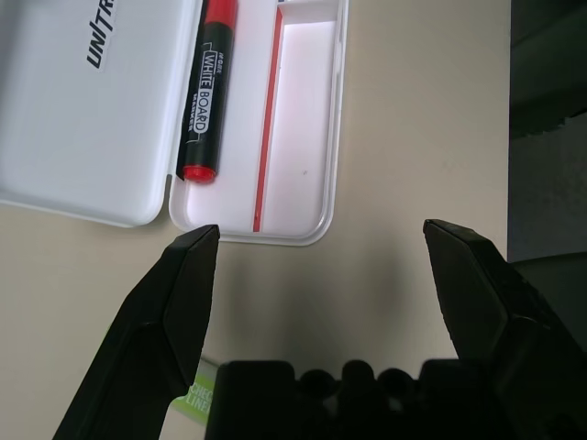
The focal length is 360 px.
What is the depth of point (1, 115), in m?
0.14
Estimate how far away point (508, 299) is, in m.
0.07
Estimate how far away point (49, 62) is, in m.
0.15
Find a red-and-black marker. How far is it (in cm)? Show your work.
Position in the image: (208, 84)
Edges: (190, 88), (226, 92)
Size in pixels = sqrt((226 - 190)^2 + (92 - 88)^2) = 36 px
True size: about 1.9 cm
Depth = focal length * true size / size in pixels = 360 * 1.9 / 36 = 19.0 cm
